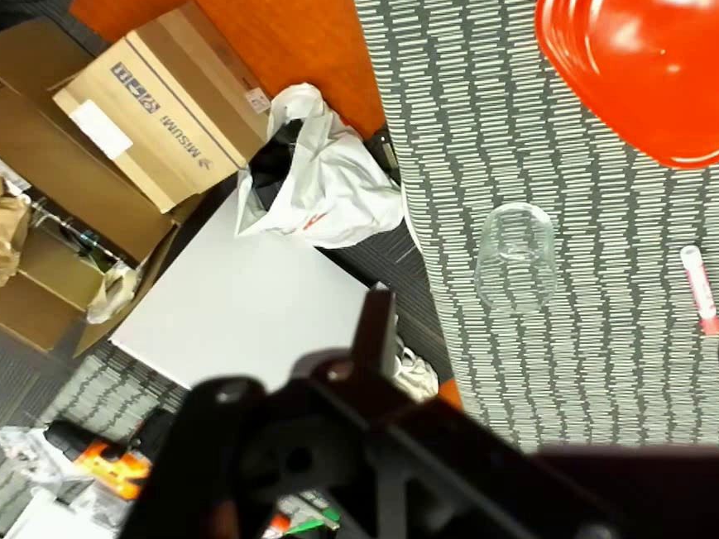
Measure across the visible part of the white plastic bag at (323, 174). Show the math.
True span ≈ 27.6 cm
Edge pixels: (314, 245), (332, 110)
Span in the image = sqrt((332 - 314)^2 + (245 - 110)^2) = 136 px
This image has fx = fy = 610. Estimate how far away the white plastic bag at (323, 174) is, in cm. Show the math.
Depth = focal length * true span / span in the image = 610 * 27.6 / 136 = 123.8 cm
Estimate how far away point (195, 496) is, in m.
0.08
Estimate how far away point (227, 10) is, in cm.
113.4
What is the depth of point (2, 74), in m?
1.06
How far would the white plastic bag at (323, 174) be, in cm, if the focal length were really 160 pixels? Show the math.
Depth = focal length * true span / span in the image = 160 * 27.6 / 136 = 32.5 cm
